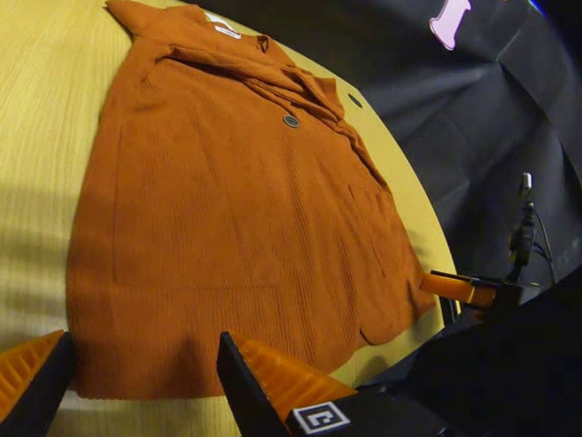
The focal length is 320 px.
### Determine whether pixel (231, 269) is positioned farther from the camera than pixel (12, 167).
A) Yes
B) No
A

### How far away does pixel (346, 238) sit from the point where this was shot?
A) 21.3 cm
B) 46.3 cm
C) 31.4 cm
C

### From the viewpoint of this shot, is pixel (139, 37) under 10 cm away?
A) No
B) Yes
A

### Please determine how far apart pixel (231, 269) and pixel (139, 37) are.
A) 29.1 cm
B) 61.2 cm
A

### Can you see whether pixel (272, 214) or pixel (390, 156) is farther from the camera?
A) pixel (390, 156)
B) pixel (272, 214)
A

### How far from pixel (390, 156) is pixel (346, 238)?
A) 45.2 cm
B) 26.6 cm
A

